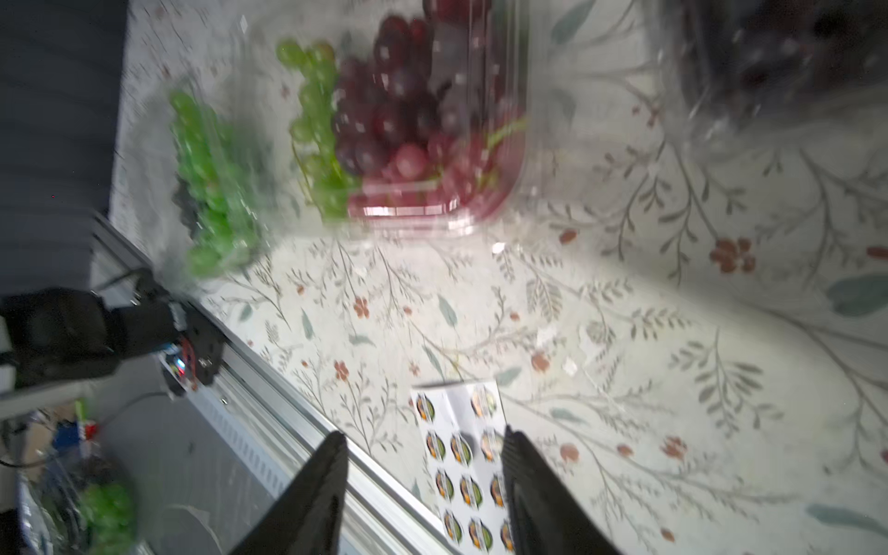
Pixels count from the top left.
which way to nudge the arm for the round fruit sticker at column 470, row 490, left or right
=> Looks like right.
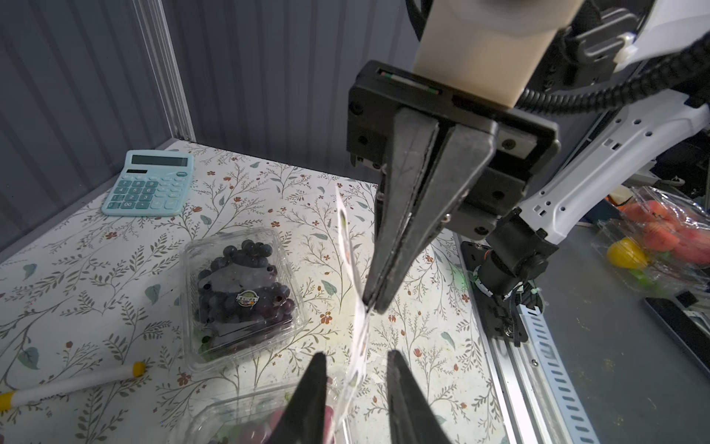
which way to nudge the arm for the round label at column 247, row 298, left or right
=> Looks like left.
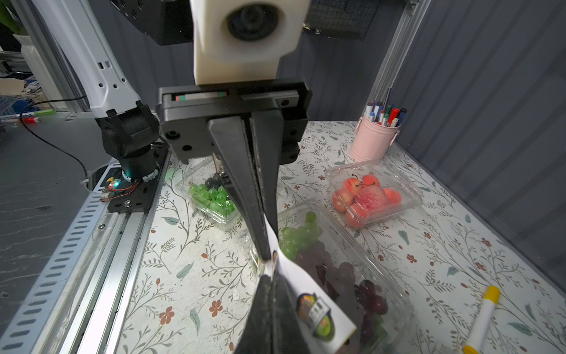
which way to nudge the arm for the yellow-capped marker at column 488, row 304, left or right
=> Looks like right.
